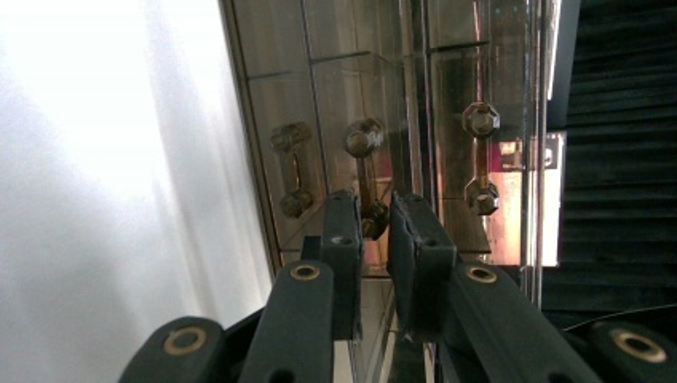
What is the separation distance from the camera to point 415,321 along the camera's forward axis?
0.079 m

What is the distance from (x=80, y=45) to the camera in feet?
0.251

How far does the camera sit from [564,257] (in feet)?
6.507

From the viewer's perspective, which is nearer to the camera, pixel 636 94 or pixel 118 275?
pixel 118 275

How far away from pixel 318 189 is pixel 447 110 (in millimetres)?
49

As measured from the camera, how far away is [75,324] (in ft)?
0.242

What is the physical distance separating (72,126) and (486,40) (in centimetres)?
9.8

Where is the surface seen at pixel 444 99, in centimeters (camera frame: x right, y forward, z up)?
(2.8, 9.3, 2.5)

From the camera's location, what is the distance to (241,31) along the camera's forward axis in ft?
0.342

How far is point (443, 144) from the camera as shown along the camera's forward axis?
0.096m

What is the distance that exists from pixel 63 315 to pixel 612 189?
7.736 feet

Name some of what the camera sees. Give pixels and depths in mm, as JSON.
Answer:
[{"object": "drawer handle", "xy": [368, 171], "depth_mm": 107}, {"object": "drawer box", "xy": [360, 96], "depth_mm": 99}]

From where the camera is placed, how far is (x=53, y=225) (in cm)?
7.0

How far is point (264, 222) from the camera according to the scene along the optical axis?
0.135 m

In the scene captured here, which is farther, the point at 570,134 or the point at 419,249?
the point at 570,134

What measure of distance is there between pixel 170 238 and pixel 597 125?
224.8 cm

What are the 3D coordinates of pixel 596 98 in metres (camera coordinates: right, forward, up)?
(1.331, 1.774, 0.481)
